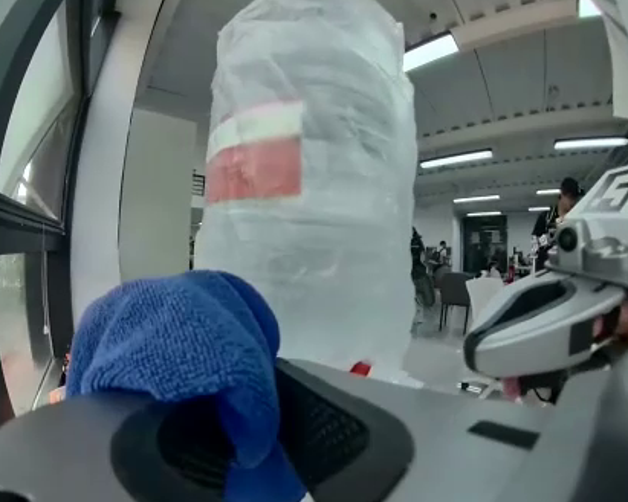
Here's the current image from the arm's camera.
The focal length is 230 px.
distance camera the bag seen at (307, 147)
18.0 cm
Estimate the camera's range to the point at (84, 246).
78.7 cm
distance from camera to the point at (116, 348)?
5.1 cm
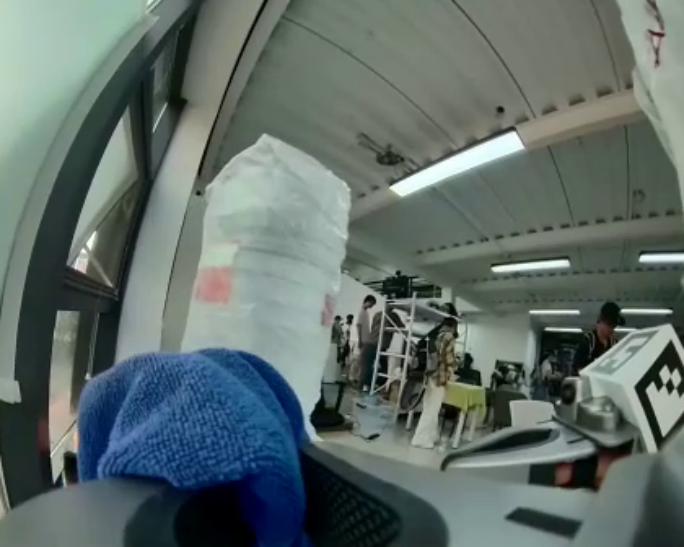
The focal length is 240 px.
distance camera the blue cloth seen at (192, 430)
5.3 cm
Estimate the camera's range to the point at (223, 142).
230.7 cm
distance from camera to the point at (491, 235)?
357.3 cm
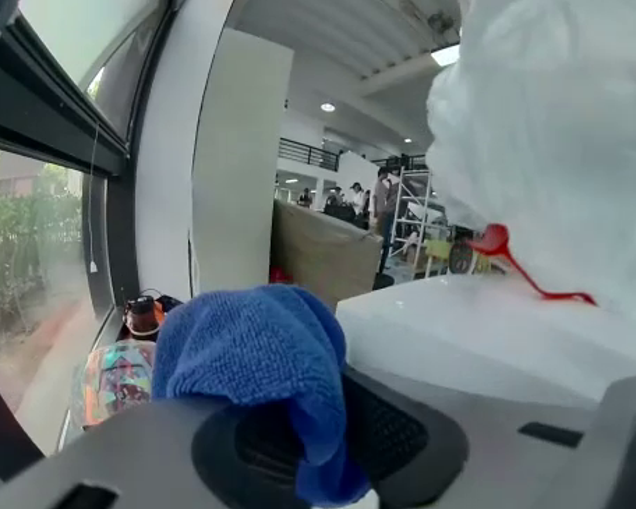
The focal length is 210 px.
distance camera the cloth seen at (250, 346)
6.7 cm
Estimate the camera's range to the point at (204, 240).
91.0 cm
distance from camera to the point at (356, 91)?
260.2 cm
